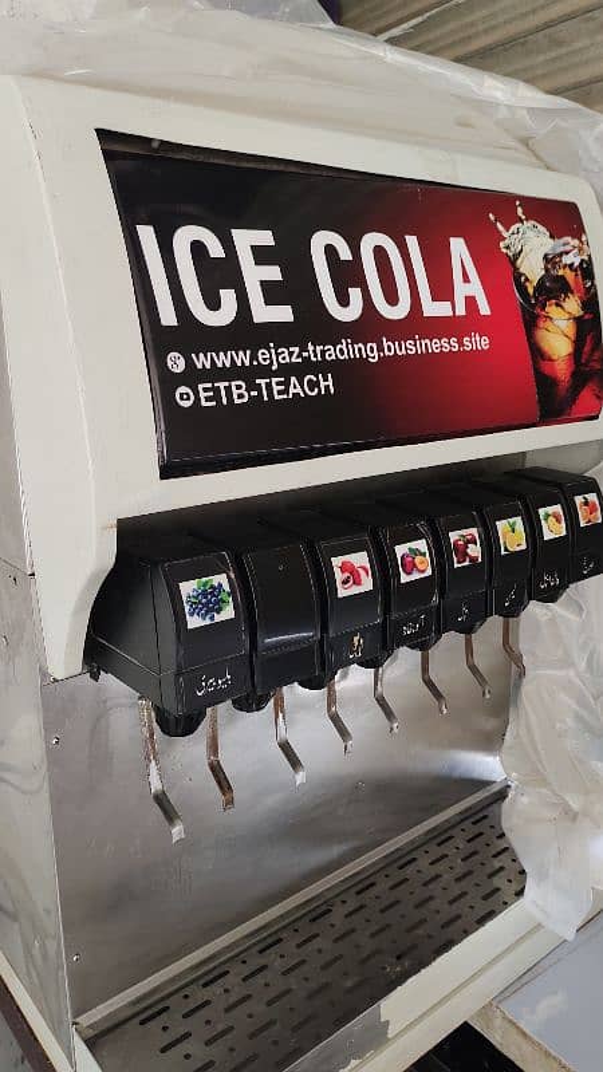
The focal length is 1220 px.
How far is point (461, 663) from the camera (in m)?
1.03
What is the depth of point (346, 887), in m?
0.96
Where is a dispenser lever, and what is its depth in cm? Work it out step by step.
Pixel: (156, 771)
Opposite edges: (140, 698), (174, 844)
Apparent size = sqrt((174 - 140)**2 + (844 - 698)**2) = 150 px
True size ~ 10.0 cm
Distance from the camera = focal length * true size / apparent size = 1220 * 10.0 / 150 = 81.3 cm
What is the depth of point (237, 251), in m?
0.68
